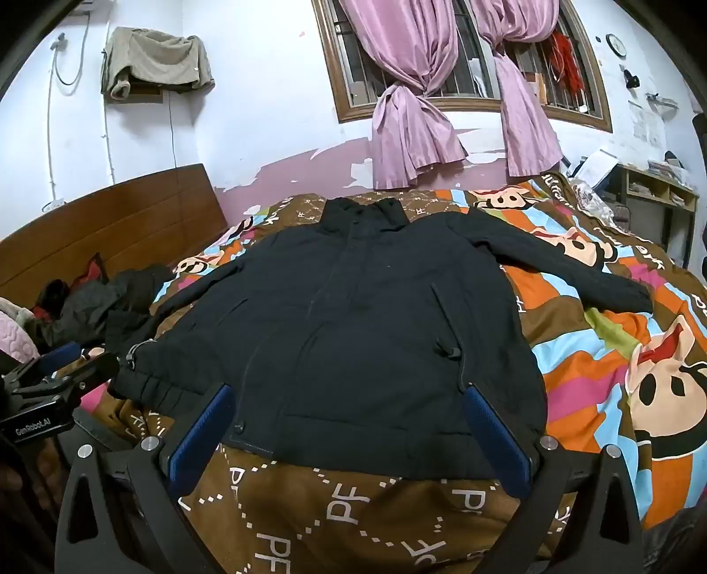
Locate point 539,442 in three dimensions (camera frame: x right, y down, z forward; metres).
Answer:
(0.060, 0.043, 0.062)

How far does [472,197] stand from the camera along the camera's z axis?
1060mm

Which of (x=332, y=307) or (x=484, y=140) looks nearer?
(x=332, y=307)

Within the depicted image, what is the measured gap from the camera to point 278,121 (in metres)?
1.26

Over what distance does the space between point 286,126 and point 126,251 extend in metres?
1.08

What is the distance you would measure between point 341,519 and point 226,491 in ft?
0.34

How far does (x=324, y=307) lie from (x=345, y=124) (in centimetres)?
128.6

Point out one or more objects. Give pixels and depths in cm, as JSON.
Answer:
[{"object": "brown cartoon-print quilt", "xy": [345, 507], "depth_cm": 16.7}, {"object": "large black jacket", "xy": [363, 318], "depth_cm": 34.8}]

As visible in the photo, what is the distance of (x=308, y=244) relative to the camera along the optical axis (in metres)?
0.64

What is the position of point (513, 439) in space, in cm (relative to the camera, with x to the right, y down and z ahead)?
(5.2, 4.2, 6.6)

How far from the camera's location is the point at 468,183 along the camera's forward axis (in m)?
1.27

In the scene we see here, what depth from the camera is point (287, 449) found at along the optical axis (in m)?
0.22

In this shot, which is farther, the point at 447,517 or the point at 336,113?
the point at 336,113

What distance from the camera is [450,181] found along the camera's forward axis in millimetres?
1285

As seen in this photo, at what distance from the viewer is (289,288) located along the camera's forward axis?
483 millimetres

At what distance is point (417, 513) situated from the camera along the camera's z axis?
0.501 feet

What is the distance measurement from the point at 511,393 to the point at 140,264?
129.2cm

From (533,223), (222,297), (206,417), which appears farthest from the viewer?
(533,223)
